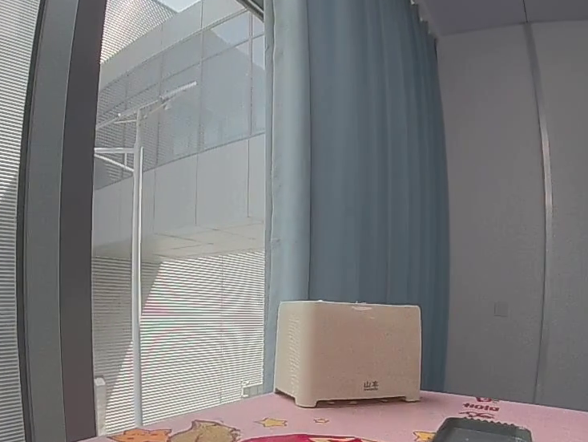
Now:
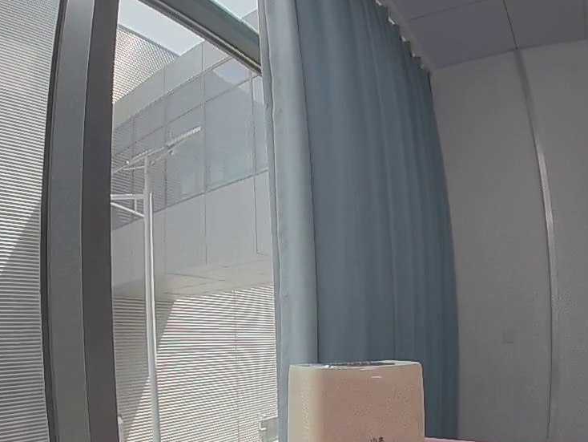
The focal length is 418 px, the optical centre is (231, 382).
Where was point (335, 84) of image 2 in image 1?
[340, 29]
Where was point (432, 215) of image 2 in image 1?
[430, 180]
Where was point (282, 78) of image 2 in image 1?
[285, 21]
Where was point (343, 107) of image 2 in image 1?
[347, 53]
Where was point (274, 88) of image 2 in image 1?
[276, 31]
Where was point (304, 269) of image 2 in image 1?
[299, 213]
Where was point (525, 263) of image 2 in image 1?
[521, 236]
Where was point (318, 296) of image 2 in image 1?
[311, 242]
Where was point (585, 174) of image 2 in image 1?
out of view
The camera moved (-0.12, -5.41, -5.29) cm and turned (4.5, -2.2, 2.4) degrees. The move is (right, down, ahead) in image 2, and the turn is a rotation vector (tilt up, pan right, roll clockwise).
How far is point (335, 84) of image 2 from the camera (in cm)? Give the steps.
In image 1: (340, 29)
Lens distortion: too large to triangulate
Depth by eye ≈ 111.2 cm
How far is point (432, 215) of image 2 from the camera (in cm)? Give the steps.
In image 1: (430, 180)
Lens distortion: too large to triangulate
Depth by eye ≈ 213.6 cm
